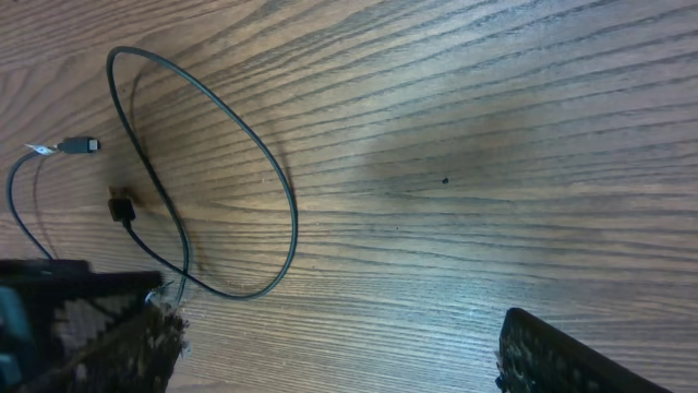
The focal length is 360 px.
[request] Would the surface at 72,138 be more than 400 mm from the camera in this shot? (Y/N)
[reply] N
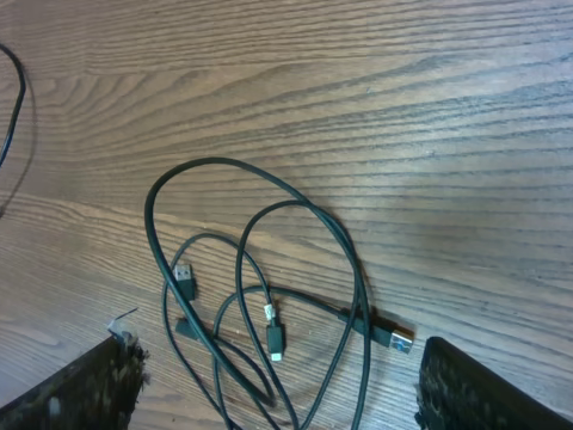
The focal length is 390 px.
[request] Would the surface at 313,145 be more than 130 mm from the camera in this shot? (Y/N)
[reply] Y
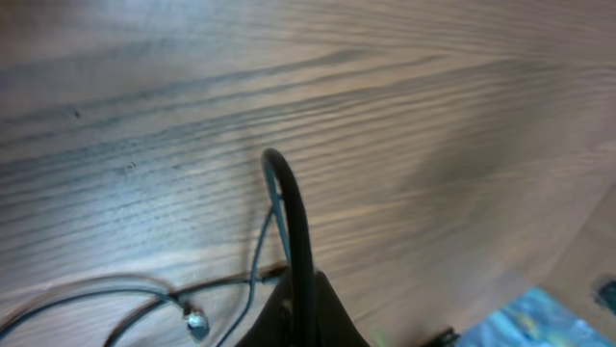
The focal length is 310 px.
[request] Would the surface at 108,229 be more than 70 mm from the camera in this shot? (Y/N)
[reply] Y
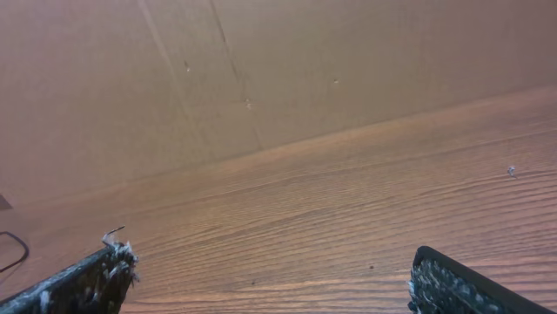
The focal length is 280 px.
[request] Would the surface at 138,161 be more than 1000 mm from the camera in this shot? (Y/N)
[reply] N
